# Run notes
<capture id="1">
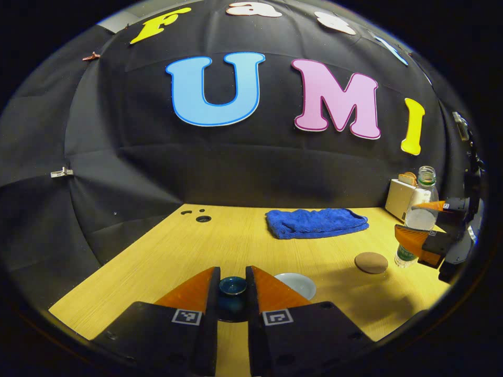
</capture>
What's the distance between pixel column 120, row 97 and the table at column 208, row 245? 71.4 cm
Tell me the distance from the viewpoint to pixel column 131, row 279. 21.8 cm
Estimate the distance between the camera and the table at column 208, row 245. 40.4 cm
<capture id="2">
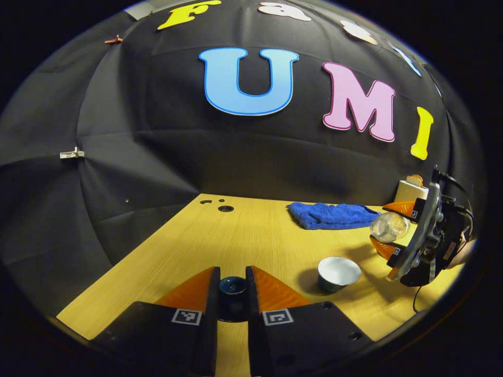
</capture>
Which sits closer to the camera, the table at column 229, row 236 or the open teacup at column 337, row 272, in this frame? The open teacup
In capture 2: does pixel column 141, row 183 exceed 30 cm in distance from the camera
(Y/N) Y
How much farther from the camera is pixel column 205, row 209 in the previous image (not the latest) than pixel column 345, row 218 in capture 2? 18.7 cm
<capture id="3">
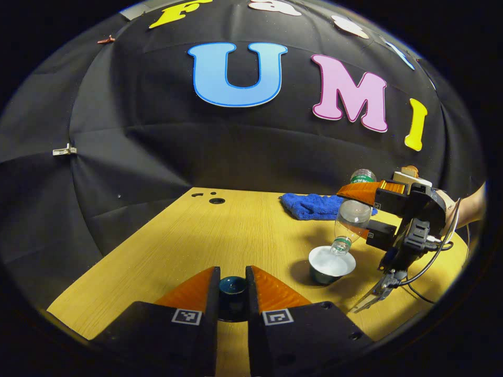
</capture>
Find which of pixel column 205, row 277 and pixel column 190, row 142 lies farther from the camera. Pixel column 190, row 142
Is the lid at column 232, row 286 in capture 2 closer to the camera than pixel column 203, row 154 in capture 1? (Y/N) Y
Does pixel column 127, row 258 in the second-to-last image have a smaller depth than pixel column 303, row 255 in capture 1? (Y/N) Y
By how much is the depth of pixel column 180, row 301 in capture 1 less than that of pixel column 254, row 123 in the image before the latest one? 43.7 cm
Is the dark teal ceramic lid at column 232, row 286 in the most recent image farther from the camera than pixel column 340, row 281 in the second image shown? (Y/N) N
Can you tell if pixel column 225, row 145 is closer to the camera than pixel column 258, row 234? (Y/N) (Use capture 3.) N
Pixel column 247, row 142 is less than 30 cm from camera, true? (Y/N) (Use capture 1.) N
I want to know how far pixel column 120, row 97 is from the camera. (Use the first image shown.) 41.3 cm
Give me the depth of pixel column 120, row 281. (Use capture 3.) 15.4 cm
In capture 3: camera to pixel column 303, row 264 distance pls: 26.8 cm
